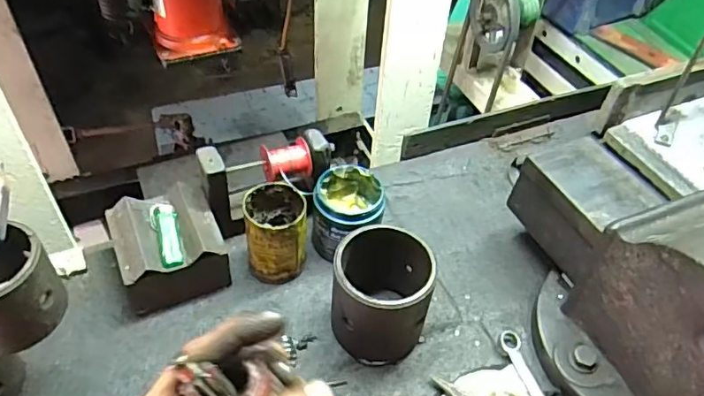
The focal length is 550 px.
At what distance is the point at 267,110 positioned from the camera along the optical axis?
1.63 m

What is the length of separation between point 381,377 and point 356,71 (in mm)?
799

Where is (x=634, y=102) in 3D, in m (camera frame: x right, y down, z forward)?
(0.472, -0.160, 0.928)

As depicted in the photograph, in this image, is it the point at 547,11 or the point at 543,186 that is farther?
the point at 547,11

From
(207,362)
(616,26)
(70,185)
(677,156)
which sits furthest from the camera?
(616,26)

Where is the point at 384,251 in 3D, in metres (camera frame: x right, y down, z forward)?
(0.039, 0.065, 0.663)

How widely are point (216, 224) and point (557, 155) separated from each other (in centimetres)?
43.4

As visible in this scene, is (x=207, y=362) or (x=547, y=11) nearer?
(x=207, y=362)

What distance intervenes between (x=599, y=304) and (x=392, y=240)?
0.789 feet

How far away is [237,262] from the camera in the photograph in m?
0.73

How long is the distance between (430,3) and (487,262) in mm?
400

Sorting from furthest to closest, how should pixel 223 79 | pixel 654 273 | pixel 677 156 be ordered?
pixel 223 79 → pixel 677 156 → pixel 654 273

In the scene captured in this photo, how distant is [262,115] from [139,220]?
0.99 meters

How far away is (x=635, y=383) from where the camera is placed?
58.7 centimetres

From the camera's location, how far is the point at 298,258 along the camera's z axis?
691mm

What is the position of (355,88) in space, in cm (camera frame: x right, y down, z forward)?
(0.9, -25.7, 130.0)

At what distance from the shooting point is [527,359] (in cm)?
65.8

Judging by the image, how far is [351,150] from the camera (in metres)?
1.38

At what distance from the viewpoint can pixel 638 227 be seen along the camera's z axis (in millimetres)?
559

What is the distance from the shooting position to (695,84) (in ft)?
3.32

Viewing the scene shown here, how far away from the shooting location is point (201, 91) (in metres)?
2.67

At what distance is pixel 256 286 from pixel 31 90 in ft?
2.00

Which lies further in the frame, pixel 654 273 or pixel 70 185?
pixel 70 185
